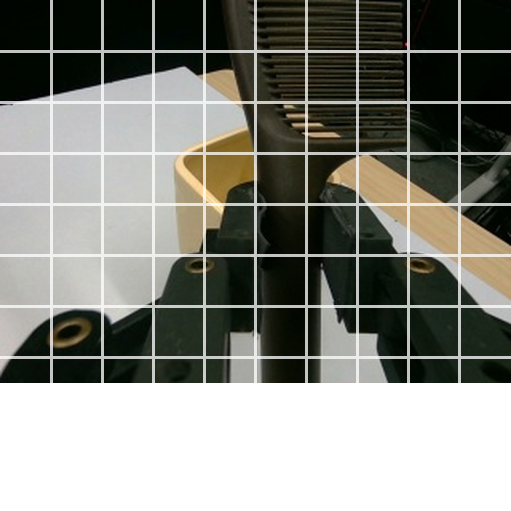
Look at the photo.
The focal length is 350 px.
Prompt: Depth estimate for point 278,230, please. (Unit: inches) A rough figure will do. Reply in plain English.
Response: About 4 inches from the camera.

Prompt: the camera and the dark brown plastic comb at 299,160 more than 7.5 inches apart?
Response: nope

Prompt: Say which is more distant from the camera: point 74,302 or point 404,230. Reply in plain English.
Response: I think point 404,230.

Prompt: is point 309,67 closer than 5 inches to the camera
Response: yep

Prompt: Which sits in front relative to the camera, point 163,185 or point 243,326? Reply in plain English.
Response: The closer one is point 243,326.

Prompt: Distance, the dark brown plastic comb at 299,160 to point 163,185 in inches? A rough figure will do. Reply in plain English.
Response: roughly 11 inches

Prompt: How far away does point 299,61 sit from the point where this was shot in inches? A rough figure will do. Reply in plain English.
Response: It's about 4 inches away.

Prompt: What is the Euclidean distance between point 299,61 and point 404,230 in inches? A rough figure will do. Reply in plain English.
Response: Roughly 11 inches in a straight line.

